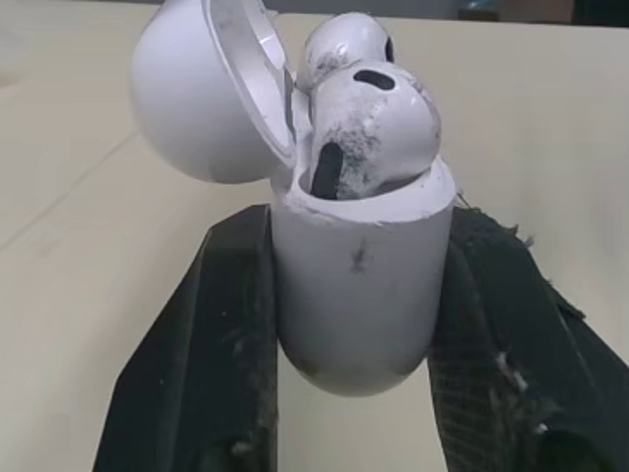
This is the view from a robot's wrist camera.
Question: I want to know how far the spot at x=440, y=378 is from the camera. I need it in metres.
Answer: About 0.078 m.

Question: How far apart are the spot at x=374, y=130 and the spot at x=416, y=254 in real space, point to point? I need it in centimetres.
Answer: Roughly 1.4 cm in a straight line.

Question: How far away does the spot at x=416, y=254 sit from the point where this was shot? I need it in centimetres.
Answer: Somewhere near 7.1 cm.

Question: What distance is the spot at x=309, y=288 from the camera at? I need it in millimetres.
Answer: The depth is 75 mm.

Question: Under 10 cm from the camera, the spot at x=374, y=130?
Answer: yes

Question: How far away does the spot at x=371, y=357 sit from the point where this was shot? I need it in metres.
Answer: It's about 0.078 m away.

